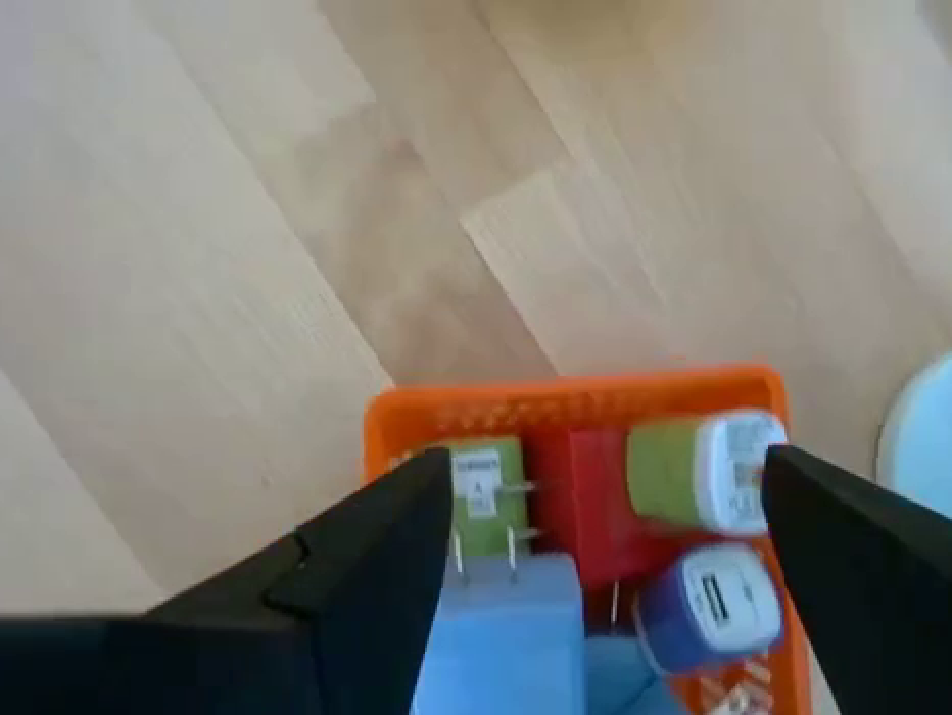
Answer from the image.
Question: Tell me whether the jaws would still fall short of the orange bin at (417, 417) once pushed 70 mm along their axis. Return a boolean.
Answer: False

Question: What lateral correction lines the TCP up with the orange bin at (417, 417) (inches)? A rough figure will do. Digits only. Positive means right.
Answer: -2

